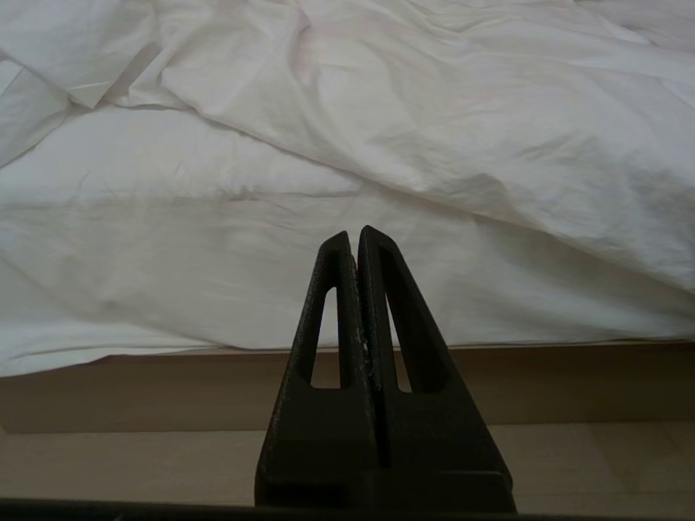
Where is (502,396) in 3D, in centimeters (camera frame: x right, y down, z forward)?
(25.3, 22.4, 78.9)

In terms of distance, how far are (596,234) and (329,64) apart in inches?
12.96

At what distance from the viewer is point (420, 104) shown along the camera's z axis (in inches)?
19.34

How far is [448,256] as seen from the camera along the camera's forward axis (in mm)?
536

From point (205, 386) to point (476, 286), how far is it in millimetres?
450

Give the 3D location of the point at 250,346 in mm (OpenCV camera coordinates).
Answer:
(-121, 107, 577)

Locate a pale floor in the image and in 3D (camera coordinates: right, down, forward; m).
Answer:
(66,463), at (-0.488, 0.353, 0.778)

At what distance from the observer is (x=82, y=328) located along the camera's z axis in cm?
57.5

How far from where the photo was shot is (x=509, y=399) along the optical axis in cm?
79.7

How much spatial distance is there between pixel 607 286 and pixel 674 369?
31.5 cm

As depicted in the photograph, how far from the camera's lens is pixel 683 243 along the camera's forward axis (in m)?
0.49

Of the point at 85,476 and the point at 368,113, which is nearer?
the point at 368,113

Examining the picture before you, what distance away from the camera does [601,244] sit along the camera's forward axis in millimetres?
485

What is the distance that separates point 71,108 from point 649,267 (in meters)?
0.66

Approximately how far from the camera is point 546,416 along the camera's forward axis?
33.17 inches

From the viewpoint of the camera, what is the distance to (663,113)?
1.547ft

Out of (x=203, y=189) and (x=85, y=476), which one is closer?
(x=203, y=189)

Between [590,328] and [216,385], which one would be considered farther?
[216,385]
